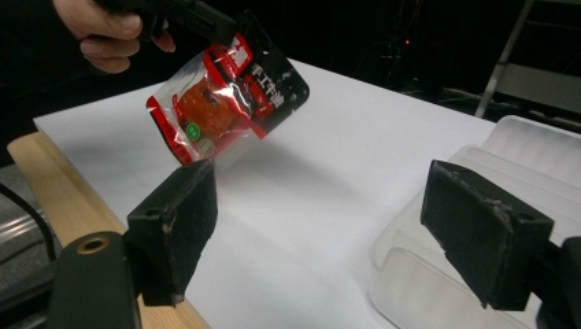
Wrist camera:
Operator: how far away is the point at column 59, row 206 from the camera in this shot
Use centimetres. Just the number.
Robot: 34.7
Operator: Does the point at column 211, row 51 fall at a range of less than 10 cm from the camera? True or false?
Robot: false
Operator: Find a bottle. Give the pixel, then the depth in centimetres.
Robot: not in frame
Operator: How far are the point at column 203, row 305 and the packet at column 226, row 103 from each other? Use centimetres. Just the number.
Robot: 17.3
